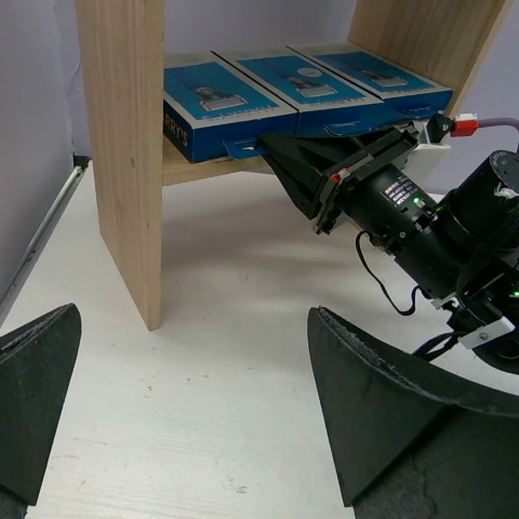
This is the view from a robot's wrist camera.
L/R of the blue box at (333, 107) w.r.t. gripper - right
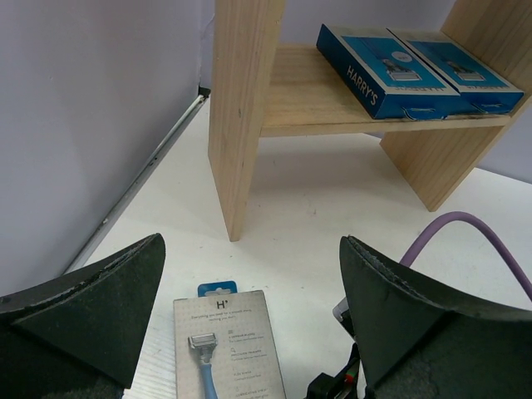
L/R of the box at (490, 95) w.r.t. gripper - right
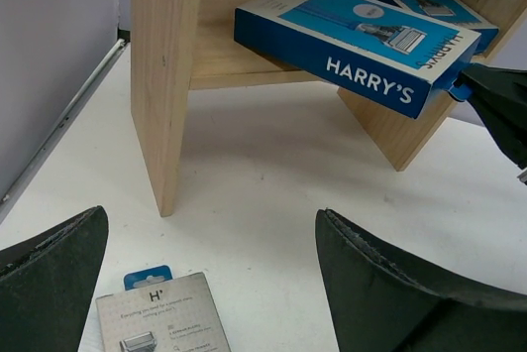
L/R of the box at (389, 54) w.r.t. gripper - right
